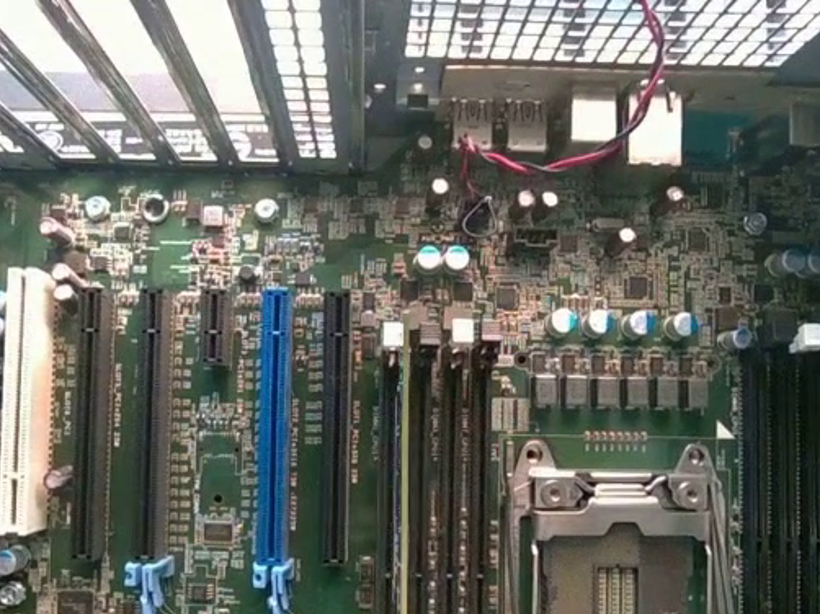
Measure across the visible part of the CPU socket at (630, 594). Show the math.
Actual size ≈ 6.7 cm
Edge pixels: (531, 594), (732, 594)
Size in pixels = 732 - 531 = 201 px
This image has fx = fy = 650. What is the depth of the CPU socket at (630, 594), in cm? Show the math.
Depth = focal length * actual size / size in pixels = 650 * 6.7 / 201 = 21.7 cm
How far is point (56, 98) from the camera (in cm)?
17.5
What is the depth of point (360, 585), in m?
0.217
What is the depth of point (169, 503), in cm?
21.8
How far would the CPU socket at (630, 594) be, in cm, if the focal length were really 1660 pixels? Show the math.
Depth = focal length * actual size / size in pixels = 1660 * 6.7 / 201 = 55.3 cm
